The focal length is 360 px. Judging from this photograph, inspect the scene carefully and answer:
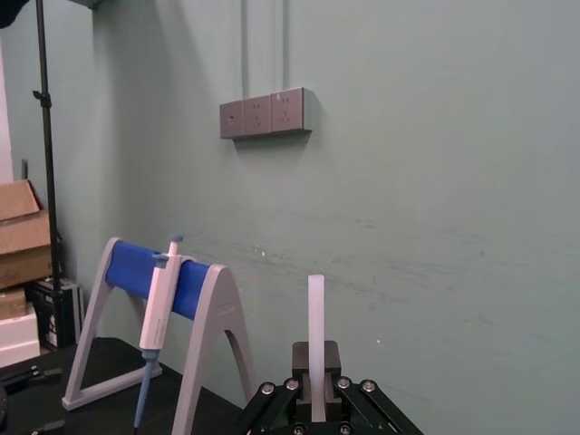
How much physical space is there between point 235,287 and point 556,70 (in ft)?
1.785

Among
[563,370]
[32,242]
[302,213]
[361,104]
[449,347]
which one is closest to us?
[563,370]

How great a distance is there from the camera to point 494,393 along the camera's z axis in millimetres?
592

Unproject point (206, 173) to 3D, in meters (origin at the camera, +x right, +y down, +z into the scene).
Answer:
(-0.246, -0.140, 1.004)

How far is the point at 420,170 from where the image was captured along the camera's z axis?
63.9 cm

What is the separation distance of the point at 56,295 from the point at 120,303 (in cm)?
40.3

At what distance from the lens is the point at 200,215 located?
1.033 metres

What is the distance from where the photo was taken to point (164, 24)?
1.068 meters

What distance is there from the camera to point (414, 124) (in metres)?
0.638

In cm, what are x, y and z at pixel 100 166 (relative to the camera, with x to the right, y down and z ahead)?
(-76.8, -22.7, 140.8)

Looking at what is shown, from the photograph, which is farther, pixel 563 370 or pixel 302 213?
pixel 302 213

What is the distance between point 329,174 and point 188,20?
2.116 feet

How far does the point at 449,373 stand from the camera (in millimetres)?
635

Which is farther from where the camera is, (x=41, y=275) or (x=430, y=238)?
(x=41, y=275)

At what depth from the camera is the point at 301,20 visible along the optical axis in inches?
30.09

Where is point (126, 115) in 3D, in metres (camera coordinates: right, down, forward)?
(-0.590, -0.381, 1.251)

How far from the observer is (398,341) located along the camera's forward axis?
0.690 m

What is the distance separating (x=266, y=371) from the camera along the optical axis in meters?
0.918

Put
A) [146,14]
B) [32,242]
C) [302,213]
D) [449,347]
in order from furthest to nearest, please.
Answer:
1. [32,242]
2. [146,14]
3. [302,213]
4. [449,347]

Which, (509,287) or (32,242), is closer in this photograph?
(509,287)

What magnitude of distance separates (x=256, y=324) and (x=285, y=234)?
264 millimetres

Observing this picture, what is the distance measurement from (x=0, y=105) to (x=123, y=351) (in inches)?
84.48

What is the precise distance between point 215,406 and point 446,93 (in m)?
0.655
